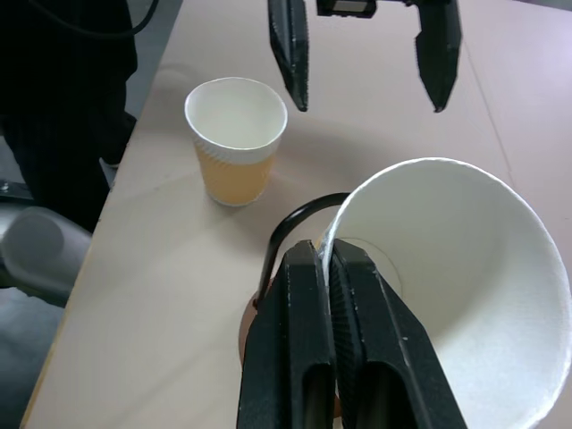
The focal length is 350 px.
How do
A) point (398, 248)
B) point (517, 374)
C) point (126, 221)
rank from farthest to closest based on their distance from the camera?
point (126, 221), point (398, 248), point (517, 374)

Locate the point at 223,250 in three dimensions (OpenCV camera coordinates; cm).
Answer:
(-4.6, 2.9, 28.4)

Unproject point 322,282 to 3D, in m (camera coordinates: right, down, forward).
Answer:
(0.008, 0.014, 0.072)

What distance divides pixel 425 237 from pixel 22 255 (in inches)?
16.77

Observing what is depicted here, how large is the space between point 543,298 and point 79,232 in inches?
18.27

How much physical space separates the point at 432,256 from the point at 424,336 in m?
0.08

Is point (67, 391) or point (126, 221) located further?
point (126, 221)

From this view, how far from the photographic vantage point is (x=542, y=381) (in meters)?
0.09

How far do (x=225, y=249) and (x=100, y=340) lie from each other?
108mm

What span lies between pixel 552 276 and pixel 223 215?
0.778 ft

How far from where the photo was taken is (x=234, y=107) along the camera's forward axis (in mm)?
266

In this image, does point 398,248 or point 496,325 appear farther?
point 398,248

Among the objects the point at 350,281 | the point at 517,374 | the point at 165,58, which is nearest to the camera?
the point at 350,281

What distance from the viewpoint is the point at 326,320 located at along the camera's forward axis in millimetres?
64

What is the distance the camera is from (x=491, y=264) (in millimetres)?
116

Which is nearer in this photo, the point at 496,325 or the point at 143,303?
the point at 496,325

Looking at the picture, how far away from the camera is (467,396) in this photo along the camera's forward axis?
0.343ft

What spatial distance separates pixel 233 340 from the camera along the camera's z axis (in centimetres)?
25.1

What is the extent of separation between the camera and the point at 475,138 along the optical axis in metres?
0.40

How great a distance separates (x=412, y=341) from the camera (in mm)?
62

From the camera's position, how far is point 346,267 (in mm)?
75

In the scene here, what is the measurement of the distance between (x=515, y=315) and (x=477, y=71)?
18.05 inches

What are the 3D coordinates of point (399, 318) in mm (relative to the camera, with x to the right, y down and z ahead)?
(22, 20, 66)
